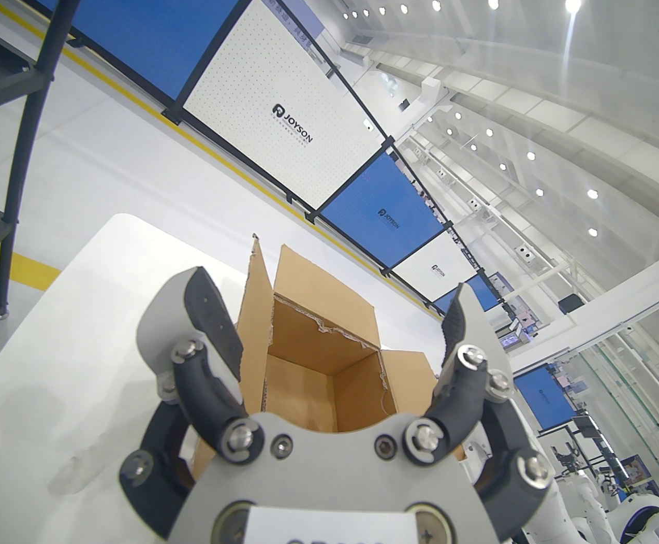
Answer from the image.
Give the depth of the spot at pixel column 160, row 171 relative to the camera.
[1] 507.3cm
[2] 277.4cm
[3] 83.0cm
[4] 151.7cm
[4] 151.7cm
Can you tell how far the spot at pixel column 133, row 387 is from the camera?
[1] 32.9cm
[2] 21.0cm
[1] 32.9cm
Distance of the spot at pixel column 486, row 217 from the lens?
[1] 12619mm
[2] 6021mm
[2] 6021mm
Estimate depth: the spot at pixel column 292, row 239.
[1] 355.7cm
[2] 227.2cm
[2] 227.2cm
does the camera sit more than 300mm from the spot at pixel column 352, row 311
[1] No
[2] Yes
[2] Yes
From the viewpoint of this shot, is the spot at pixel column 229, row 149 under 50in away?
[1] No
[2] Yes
[1] No
